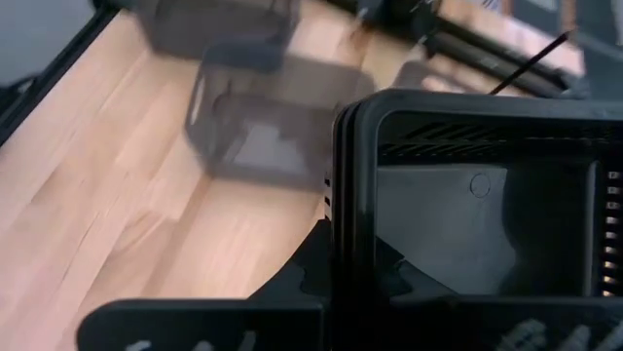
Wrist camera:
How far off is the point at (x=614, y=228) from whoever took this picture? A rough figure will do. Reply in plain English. 7 inches or so.
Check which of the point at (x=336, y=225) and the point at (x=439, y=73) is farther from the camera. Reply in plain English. The farther one is the point at (x=439, y=73).
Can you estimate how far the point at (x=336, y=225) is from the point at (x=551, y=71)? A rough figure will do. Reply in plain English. About 28 inches.
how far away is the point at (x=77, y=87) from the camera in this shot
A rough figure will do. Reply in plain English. That's 15 inches.
